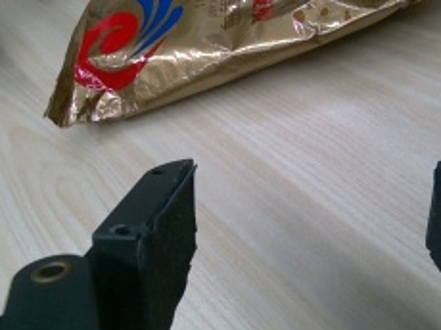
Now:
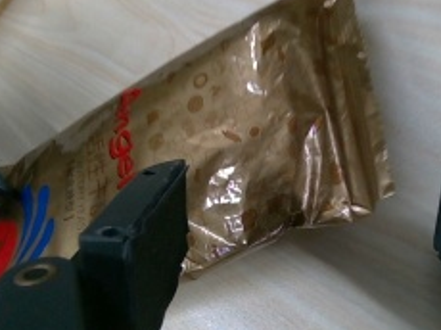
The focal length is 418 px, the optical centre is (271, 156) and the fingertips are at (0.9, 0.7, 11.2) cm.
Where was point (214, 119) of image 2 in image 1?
out of view
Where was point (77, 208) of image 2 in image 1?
[208, 0]
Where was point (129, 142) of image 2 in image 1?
out of view
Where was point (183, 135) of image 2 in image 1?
out of view
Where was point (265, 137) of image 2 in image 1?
out of view
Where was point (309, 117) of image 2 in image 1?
out of view
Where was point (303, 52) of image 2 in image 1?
out of view
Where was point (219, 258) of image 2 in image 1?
[354, 19]
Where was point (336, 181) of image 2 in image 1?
out of view
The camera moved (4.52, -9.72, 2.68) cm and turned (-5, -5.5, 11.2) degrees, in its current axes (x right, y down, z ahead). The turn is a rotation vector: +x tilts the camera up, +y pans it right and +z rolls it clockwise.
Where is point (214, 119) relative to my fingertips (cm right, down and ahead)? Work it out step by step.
Match in image 1: out of view, so can't triangulate
Depth by eye: about 13.3 cm
Right of the camera = (x - centre x) * depth / focal length = (214 - 271) * 13.3 / 418 = -1.8 cm
Down from the camera = (y - centre y) * depth / focal length = (119 - 156) * 13.3 / 418 = -1.2 cm
Offset = (right, down, depth) - fingertips = (-1.8, -1.2, 13.3) - (0.9, 0.7, 11.2) = (-2.7, -1.9, 2.1) cm
Would the fingertips close on that exact spot? no
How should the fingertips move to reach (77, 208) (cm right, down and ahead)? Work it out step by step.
Match in image 1: (208, 0)
Lens distortion: small
With the camera's turn undone = (208, 0) rotated by (5, 5.5, -11.2) degrees = (214, -29)
Disparity in y = -29 - 208 = -237 px
Pixels from centre = -29 - 156 = -185 px
Depth = (focal length * move down - pixels from centre * move ahead) / disparity = (418 * (-9.72) - (-185) * 2.68) / (-237) = (-4062.96 - (-495.8)) / (-237) = -3567.16 / (-237) = 15.1 cm
Right of the camera = (x - centre x) * depth / focal length = (77 - 271) * 15.1 / 418 = -7.0 cm
Down from the camera = (y - centre y) * depth / focal length = (208 - 156) * 15.1 / 418 = 1.9 cm
Offset = (right, down, depth) - fingertips = (-7.0, 1.9, 15.1) - (0.9, 0.7, 11.2) = (-7.9, 1.2, 3.9) cm
Would the fingertips close on that exact spot? no
